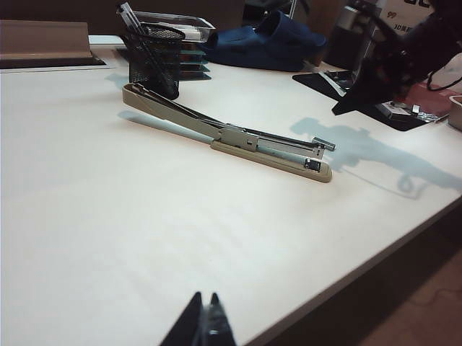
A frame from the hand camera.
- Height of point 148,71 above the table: 3.9 cm
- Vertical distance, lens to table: 22.0 cm
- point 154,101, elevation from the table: 3.8 cm
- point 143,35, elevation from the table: 9.4 cm
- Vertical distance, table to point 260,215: 0.0 cm
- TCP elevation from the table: 13.5 cm
